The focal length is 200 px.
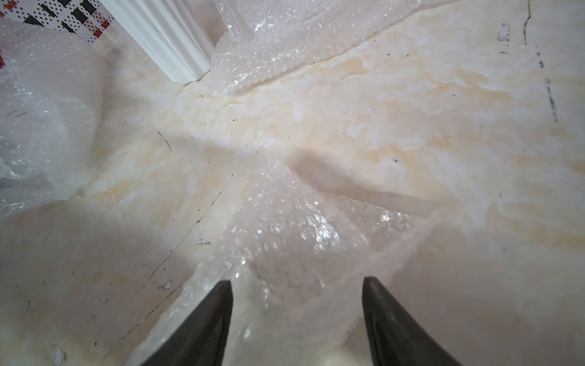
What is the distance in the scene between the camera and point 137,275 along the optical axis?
199 mm

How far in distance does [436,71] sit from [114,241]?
376 millimetres

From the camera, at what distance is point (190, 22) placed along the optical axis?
25.7 cm

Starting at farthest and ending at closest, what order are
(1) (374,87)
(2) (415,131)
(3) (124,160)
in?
1. (3) (124,160)
2. (1) (374,87)
3. (2) (415,131)

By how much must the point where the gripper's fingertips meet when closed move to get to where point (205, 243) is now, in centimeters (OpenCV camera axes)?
(-8.5, 0.5, 9.9)

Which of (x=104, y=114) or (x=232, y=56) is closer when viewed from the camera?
(x=232, y=56)

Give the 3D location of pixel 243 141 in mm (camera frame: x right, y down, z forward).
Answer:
(-58, -41, 231)

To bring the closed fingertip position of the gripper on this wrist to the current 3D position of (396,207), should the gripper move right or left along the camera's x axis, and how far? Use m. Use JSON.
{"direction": "right", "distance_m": 0.080}

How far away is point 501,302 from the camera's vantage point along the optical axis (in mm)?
125

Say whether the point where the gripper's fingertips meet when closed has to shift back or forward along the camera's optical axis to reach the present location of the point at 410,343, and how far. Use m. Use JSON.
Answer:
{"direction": "back", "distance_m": 0.035}

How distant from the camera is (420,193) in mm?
161

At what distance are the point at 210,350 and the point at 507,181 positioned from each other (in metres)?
0.21

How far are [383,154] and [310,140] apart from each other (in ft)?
0.23

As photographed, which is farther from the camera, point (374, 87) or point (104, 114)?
point (104, 114)

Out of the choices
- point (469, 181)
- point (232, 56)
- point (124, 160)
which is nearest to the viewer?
point (469, 181)

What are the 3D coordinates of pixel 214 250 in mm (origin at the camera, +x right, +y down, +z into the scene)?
(-74, 60, 187)

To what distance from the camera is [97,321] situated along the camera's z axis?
0.19m

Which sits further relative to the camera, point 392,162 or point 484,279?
point 392,162

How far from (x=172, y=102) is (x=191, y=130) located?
0.07m

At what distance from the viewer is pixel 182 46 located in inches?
10.29

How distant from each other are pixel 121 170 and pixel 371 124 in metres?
0.31

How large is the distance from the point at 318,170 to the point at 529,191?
151 millimetres

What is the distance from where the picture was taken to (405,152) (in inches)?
6.98

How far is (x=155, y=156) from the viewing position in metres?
0.26

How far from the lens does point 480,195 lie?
0.15 meters

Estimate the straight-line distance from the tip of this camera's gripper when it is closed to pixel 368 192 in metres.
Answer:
0.11

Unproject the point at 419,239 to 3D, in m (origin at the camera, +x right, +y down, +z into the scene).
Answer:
(0.091, 0.040, 0.148)
